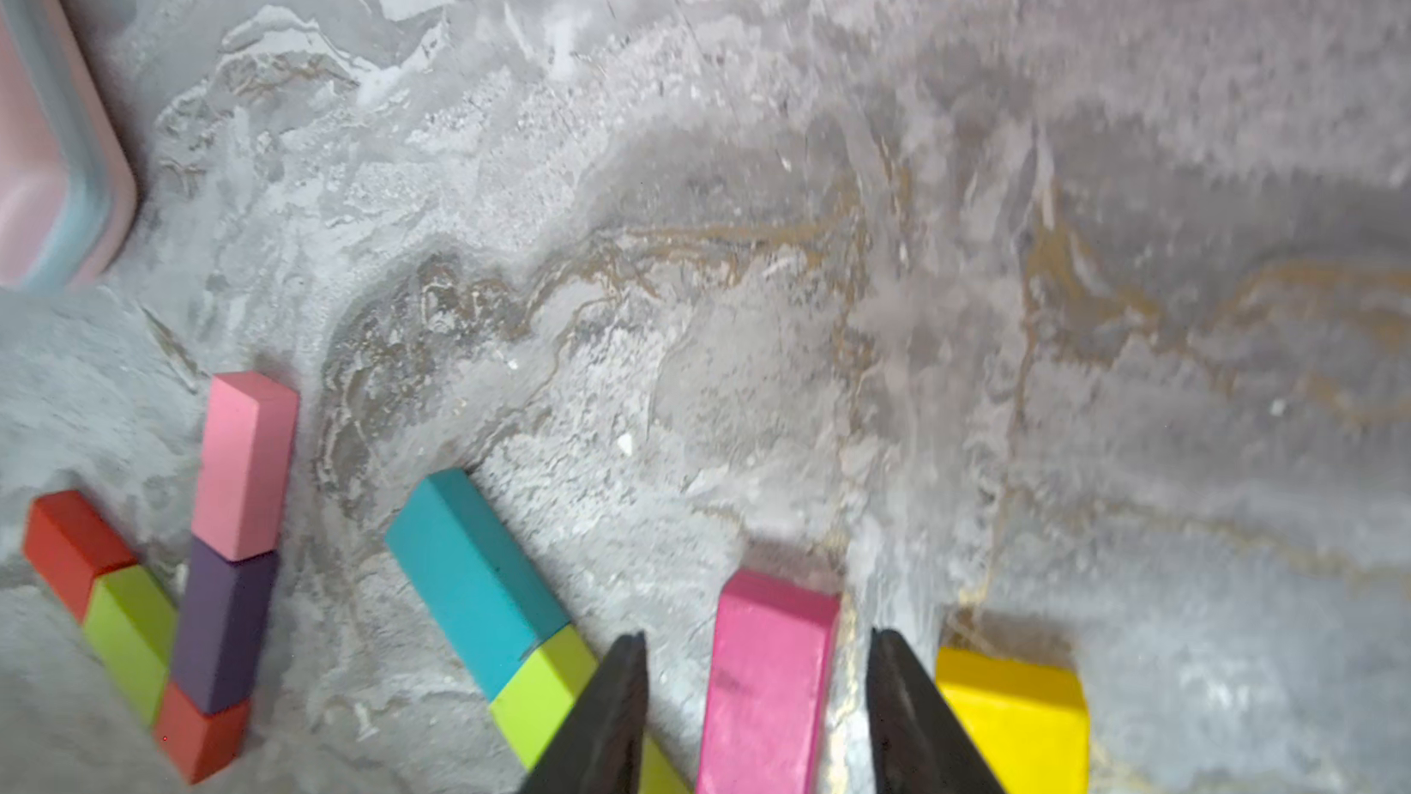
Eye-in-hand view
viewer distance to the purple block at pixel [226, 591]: 217 mm.
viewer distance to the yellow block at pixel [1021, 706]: 121 mm.
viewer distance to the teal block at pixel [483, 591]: 171 mm.
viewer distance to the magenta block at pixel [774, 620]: 140 mm.
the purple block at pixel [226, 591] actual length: 61 mm.
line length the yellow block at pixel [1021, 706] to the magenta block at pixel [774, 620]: 56 mm.
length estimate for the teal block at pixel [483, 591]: 59 mm.
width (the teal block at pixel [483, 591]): 31 mm.
